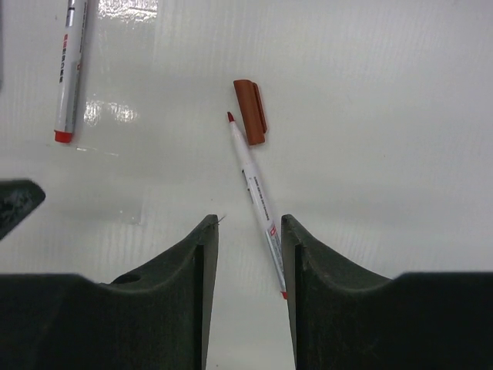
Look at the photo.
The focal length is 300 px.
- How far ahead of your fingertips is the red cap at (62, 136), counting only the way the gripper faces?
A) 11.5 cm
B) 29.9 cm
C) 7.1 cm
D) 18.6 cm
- C
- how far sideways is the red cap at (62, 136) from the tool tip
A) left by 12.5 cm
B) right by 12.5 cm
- A
